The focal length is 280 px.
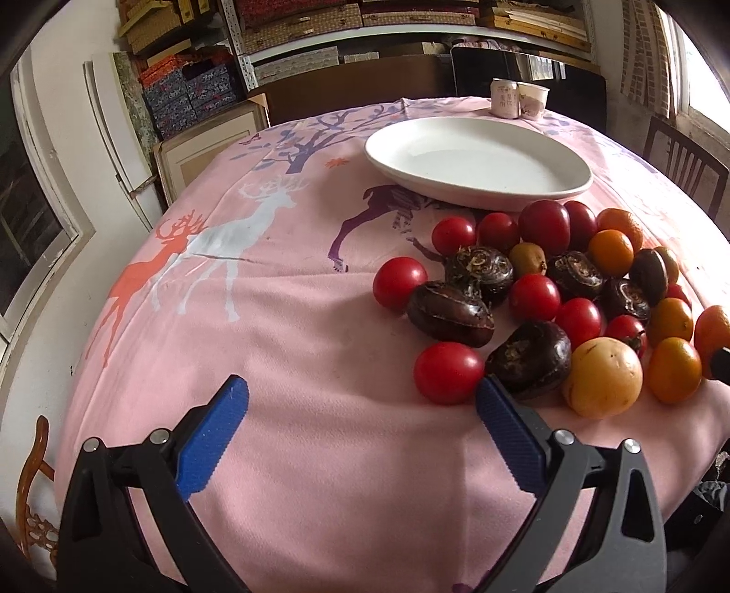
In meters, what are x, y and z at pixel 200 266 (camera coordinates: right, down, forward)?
(-0.151, -0.032, 0.231)

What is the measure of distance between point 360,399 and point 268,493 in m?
0.063

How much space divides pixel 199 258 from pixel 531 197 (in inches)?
11.64

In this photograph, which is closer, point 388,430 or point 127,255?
point 388,430

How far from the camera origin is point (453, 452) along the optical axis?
9.9 centimetres

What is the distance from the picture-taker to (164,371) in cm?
15.1

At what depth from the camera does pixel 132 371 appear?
150 millimetres

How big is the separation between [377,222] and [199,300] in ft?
0.525

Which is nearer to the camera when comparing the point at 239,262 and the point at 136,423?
the point at 136,423

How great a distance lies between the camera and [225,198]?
0.325 m

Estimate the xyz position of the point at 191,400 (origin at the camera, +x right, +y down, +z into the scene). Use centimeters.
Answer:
(-10.1, 5.9, 13.7)

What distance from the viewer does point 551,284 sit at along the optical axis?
12.7 centimetres

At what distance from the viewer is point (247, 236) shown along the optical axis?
252 mm

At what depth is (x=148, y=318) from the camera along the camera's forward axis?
188 mm

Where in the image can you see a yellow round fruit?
(602,383)

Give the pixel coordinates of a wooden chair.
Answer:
(685,169)

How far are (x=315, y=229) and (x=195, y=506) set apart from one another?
226 millimetres

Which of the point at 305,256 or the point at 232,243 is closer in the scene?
the point at 305,256

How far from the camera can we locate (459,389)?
0.354ft
